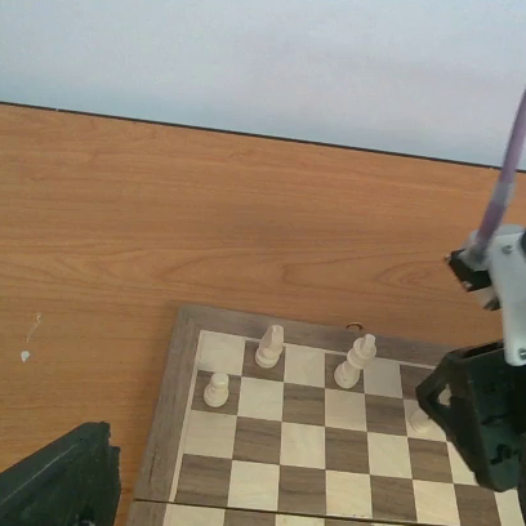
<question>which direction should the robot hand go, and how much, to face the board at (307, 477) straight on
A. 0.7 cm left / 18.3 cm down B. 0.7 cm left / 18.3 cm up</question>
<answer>A</answer>
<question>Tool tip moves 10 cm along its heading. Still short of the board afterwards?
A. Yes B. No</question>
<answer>A</answer>
